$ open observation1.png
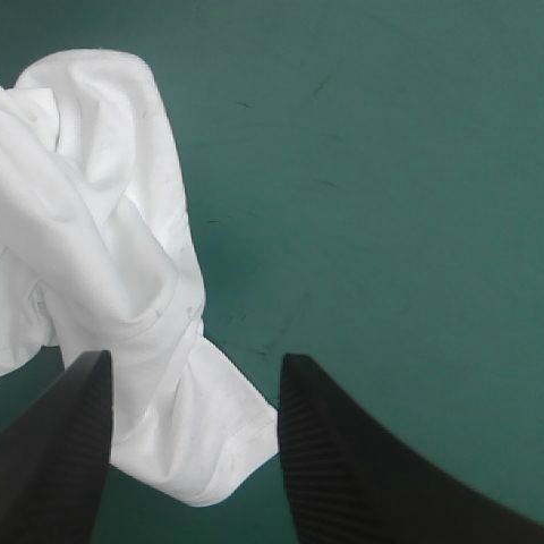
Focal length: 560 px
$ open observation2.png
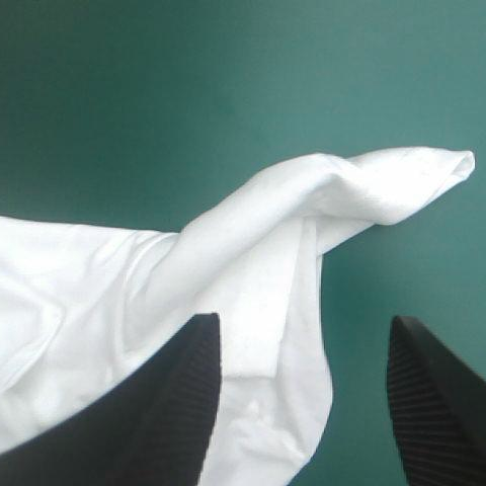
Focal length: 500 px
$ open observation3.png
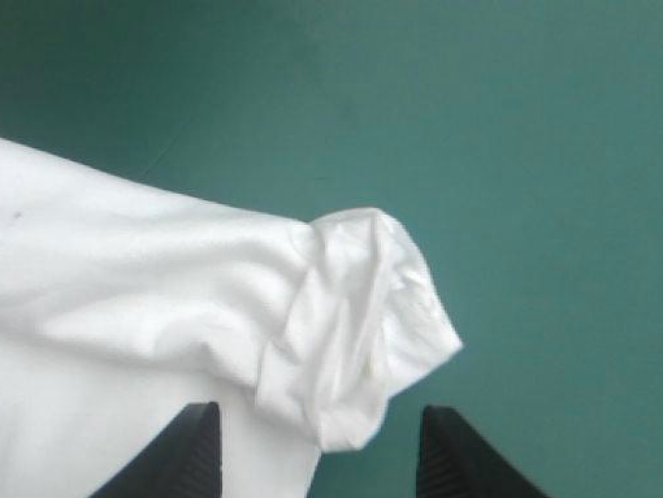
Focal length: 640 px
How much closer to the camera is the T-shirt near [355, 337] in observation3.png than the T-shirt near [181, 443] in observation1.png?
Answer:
7 cm
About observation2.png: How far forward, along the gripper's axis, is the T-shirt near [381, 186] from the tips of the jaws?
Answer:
11 cm
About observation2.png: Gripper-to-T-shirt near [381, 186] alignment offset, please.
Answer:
4 cm to the right, then 1 cm up
